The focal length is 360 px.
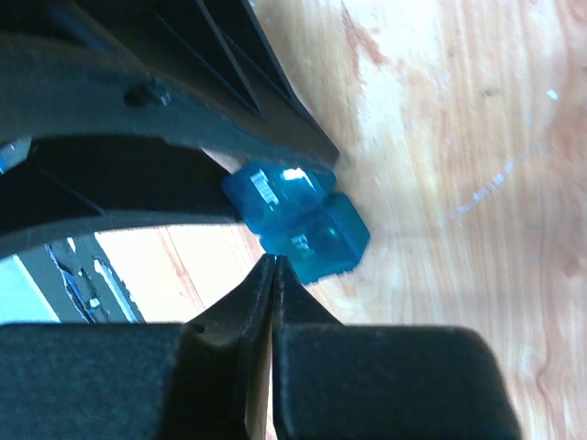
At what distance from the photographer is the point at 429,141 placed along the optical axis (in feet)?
0.43

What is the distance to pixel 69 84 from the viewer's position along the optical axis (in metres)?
0.06

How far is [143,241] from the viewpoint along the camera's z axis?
227 mm

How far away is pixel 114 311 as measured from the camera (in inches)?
11.23

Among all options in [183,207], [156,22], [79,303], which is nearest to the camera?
[156,22]

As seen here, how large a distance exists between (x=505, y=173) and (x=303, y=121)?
0.07 metres

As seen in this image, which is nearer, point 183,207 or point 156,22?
point 156,22

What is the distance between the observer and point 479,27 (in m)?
0.11

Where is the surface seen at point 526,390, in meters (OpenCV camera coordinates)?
(0.108, 0.079, 0.162)

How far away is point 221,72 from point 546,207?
4.68 inches

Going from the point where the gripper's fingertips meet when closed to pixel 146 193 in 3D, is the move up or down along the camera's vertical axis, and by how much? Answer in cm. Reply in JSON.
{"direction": "up", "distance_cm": 2.8}

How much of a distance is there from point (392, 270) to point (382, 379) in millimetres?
137

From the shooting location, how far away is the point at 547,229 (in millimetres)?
128

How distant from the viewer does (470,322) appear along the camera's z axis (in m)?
0.16

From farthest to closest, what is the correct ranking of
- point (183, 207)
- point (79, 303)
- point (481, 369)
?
point (79, 303) → point (183, 207) → point (481, 369)

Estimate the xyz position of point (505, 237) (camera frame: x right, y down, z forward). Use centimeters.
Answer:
(8.2, 0.8, 13.5)

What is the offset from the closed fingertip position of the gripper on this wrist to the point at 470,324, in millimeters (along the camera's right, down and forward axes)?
(86, 28, 9)

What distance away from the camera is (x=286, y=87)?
12.6 cm

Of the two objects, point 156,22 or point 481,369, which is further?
point 156,22

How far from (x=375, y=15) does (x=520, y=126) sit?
0.199ft

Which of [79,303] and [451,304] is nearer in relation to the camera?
[451,304]

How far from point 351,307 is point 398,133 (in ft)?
0.30

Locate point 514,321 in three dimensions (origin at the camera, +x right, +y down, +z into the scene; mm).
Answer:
(94, 44, 149)

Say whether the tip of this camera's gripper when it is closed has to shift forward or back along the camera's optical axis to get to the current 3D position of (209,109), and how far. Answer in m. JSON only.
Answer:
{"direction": "back", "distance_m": 0.063}

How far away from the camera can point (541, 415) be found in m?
0.17

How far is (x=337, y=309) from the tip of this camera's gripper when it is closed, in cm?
5.6

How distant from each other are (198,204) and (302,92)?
0.200 feet
